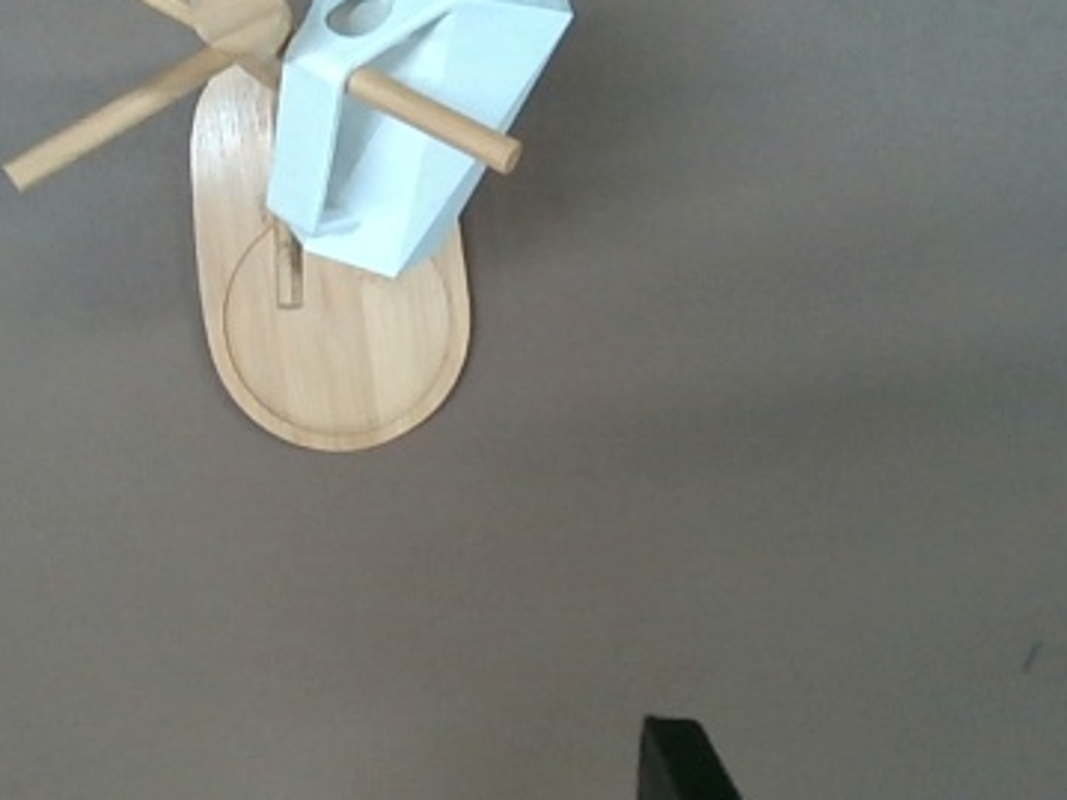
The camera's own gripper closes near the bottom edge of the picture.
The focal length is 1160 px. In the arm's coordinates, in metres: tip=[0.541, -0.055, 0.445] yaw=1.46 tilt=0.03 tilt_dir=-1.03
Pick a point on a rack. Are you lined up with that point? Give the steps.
Rack: at (337, 352)
Where the gripper would land: (371, 383)
Error right in the picture: about -0.017 m
Error up in the picture: about 0.017 m
Picture right, in the arm's axes = (cos(yaw), sin(yaw)) = (cos(1.46), sin(1.46)) = (0.111, 0.994)
Picture up, in the arm's axes = (-sin(yaw), cos(yaw)) = (-0.994, 0.111)
Move = error right * picture right + error up * picture up = -0.017 * (0.111, 0.994) + 0.017 * (-0.994, 0.111) = (-0.019, -0.015) m
Target = tip + move = (0.541, -0.055) + (-0.019, -0.015) = (0.522, -0.070) m
Length of the move = sqrt((-0.019)^2 + (-0.015)^2) = 0.024 m
Lined up (within 0.02 m)? 0.024 >= 0.02, so no
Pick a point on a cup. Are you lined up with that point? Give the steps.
Cup: at (456, 22)
Where the gripper would land: (371, 383)
Error right in the picture: about 0.034 m
Error up in the picture: about 0.139 m
Picture right, in the arm's axes = (cos(yaw), sin(yaw)) = (cos(1.46), sin(1.46)) = (0.111, 0.994)
Picture up, in the arm's axes = (-sin(yaw), cos(yaw)) = (-0.994, 0.111)
Move = error right * picture right + error up * picture up = 0.034 * (0.111, 0.994) + 0.139 * (-0.994, 0.111) = (-0.134, 0.049) m
Target = tip + move = (0.541, -0.055) + (-0.134, 0.049) = (0.407, -0.006) m
Length of the move = sqrt((-0.134)^2 + 0.049^2) = 0.143 m
Lined up (within 0.02 m)? 0.143 >= 0.02, so no
